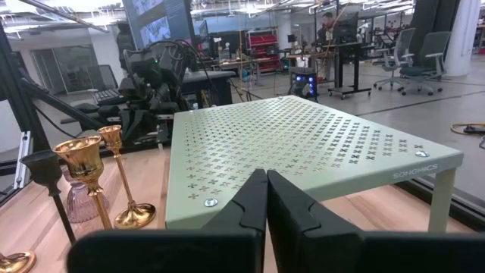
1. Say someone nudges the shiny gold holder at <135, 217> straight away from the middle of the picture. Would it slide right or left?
left
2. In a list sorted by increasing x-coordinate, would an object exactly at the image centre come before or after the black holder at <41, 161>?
after
